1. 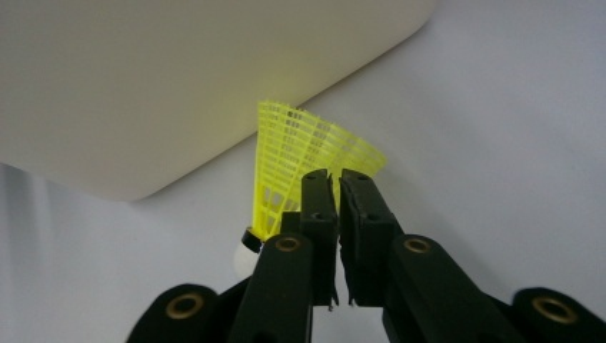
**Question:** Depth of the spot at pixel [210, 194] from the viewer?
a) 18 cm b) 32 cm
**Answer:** a) 18 cm

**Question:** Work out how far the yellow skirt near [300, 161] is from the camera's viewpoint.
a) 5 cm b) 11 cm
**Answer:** b) 11 cm

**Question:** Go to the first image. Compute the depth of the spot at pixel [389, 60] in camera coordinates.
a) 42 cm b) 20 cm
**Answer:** b) 20 cm

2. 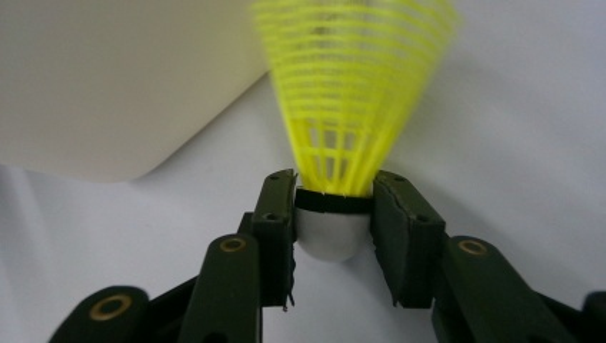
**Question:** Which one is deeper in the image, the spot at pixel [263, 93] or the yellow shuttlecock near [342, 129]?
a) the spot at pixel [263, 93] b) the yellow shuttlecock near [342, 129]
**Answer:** a) the spot at pixel [263, 93]

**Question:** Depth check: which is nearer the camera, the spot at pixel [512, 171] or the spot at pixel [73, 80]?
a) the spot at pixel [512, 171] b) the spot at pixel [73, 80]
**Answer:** b) the spot at pixel [73, 80]

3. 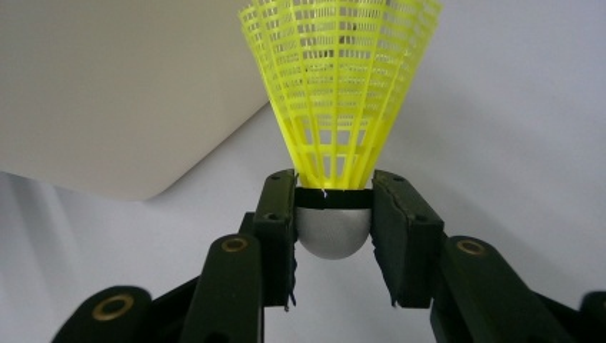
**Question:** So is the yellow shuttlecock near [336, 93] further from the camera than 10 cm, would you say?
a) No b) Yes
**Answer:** a) No

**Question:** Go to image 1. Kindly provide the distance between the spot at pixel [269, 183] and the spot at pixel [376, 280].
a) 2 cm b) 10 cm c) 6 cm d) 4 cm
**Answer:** c) 6 cm

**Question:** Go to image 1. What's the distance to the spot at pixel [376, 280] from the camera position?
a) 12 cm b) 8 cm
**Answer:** b) 8 cm

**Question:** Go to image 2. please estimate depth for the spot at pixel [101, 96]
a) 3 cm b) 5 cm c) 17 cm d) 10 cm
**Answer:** d) 10 cm

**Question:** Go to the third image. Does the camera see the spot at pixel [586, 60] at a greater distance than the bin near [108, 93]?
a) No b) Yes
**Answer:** b) Yes

